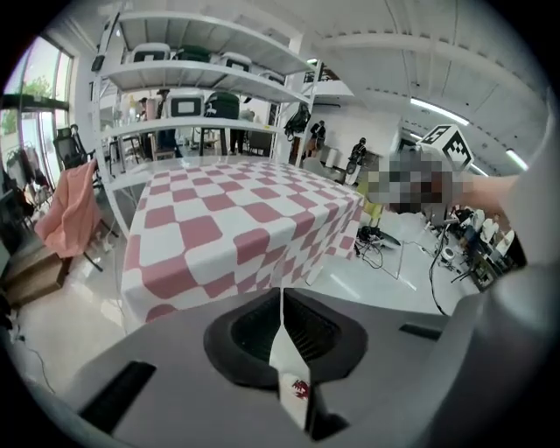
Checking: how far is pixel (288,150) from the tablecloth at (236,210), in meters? Approx. 2.064 meters.
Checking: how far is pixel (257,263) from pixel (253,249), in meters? Approx. 0.044 meters.
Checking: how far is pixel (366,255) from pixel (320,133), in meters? Approx. 4.552 meters.
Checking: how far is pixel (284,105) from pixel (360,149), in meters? Approx. 3.272 meters.
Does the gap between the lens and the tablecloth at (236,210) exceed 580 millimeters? No.
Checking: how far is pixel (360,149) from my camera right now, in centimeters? Approx. 351.9 centimeters.
